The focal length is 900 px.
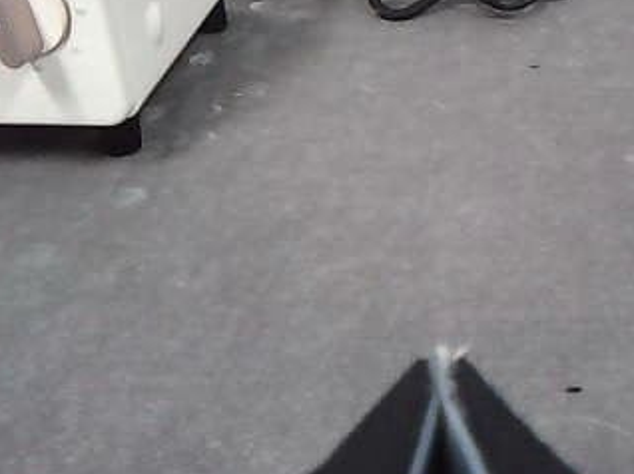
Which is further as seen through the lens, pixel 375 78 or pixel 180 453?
pixel 375 78

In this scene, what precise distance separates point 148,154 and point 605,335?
0.745 ft

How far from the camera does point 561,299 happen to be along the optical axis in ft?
1.043

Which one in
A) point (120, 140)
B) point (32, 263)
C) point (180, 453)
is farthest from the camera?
point (120, 140)

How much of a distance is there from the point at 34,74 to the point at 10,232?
64 mm

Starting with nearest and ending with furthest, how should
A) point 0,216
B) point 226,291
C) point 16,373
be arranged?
point 16,373 < point 226,291 < point 0,216

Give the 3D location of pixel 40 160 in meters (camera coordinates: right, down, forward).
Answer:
(-0.123, -0.035, 0.428)

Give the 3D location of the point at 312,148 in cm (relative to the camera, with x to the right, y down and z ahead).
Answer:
(-0.2, -4.1, 41.9)

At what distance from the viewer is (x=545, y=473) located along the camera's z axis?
3.62 inches

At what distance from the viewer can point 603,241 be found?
13.49 inches

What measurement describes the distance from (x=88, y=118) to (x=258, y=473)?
0.188 meters

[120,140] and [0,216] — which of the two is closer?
[0,216]

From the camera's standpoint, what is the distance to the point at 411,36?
51.9 cm

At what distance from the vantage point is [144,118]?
45.4cm

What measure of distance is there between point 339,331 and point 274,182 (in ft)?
0.342

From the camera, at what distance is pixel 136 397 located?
0.984ft

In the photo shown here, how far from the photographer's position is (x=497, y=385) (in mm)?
288

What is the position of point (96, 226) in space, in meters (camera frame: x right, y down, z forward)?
(-0.088, -0.005, 0.382)

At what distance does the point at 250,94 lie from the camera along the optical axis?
47.0cm

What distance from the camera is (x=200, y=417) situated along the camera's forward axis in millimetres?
291

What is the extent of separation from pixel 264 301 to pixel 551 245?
11.2cm

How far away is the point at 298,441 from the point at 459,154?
17.7 centimetres

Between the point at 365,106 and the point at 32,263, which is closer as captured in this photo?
the point at 32,263
